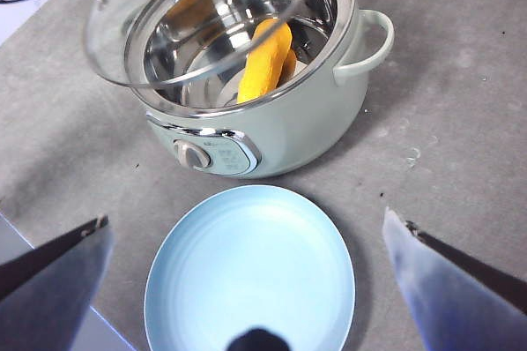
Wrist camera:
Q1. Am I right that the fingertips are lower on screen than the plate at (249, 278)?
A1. no

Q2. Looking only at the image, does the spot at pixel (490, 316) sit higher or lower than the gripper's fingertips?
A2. lower

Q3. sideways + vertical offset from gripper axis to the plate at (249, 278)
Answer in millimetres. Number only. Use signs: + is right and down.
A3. (-2, 183)

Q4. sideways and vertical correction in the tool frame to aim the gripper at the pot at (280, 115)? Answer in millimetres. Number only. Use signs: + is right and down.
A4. (25, 24)

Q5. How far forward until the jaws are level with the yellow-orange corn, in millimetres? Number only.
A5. 305

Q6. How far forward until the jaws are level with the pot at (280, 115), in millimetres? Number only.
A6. 212

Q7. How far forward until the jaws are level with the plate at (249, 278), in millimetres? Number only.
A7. 198

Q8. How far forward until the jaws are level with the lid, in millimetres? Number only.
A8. 338

